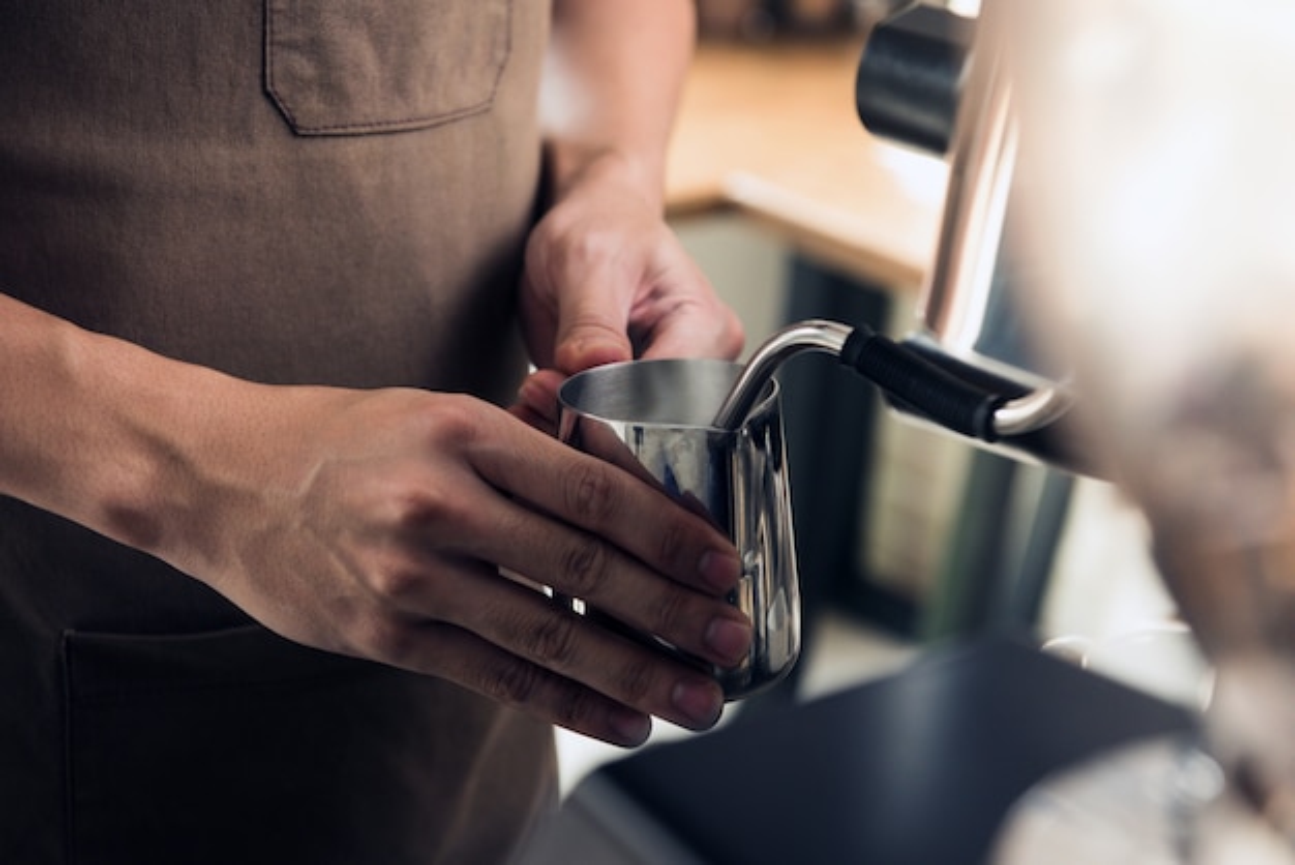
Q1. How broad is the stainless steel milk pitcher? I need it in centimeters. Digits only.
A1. 10.0

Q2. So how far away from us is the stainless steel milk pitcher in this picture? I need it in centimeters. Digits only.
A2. 71.3

